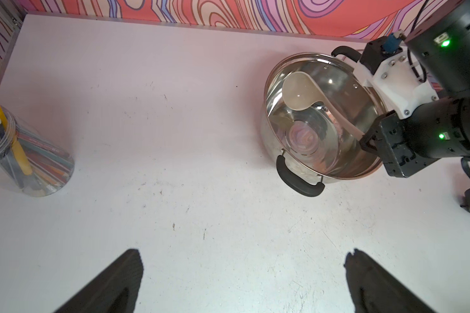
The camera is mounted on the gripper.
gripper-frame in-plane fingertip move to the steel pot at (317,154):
right by 16.8 cm, down by 16.0 cm
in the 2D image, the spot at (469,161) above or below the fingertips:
above
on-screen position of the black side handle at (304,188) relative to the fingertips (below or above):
above
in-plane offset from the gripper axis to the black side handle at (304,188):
right by 9.1 cm, down by 11.9 cm
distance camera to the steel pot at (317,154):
49.7 cm
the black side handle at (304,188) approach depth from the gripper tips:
19.9 cm
